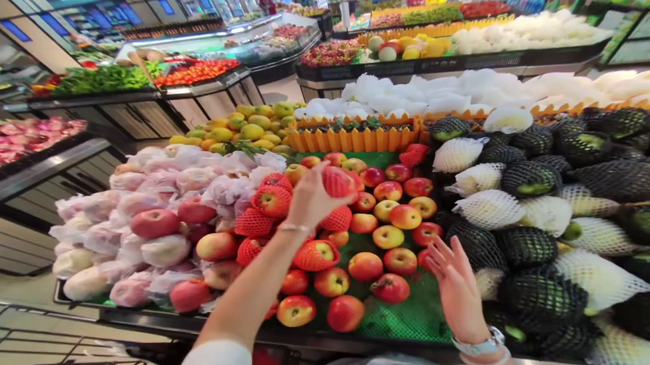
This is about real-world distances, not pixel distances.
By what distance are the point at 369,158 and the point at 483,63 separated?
7.317 ft

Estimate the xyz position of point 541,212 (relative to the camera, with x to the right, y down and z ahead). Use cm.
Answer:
(38.7, 7.1, 38.7)

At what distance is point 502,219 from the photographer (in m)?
0.408

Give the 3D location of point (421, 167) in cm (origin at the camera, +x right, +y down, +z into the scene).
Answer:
(28.9, -5.6, 69.3)

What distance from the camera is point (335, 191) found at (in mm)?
369

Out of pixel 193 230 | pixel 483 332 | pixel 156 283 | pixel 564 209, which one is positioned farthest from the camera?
pixel 193 230

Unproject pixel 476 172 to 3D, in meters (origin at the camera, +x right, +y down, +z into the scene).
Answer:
(0.315, -0.027, 0.471)

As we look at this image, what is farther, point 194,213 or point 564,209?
point 194,213

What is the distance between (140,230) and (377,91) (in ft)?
3.027

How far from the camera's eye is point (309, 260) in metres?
0.439

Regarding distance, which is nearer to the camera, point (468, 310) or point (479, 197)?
point (468, 310)

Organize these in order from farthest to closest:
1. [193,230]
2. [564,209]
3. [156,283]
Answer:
[193,230], [156,283], [564,209]

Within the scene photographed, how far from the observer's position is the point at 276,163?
0.684m

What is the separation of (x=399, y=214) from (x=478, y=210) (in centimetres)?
15.0

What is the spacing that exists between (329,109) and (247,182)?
562mm

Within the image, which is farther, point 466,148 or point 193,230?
point 193,230

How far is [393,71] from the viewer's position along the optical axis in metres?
2.331

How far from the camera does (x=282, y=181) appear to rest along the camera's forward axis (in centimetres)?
59.0

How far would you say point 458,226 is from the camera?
43.6 cm

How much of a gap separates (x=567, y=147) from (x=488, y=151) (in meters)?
0.159

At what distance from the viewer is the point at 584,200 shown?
1.298ft

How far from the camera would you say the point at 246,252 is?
1.603 ft

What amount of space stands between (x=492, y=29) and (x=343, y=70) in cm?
135.1
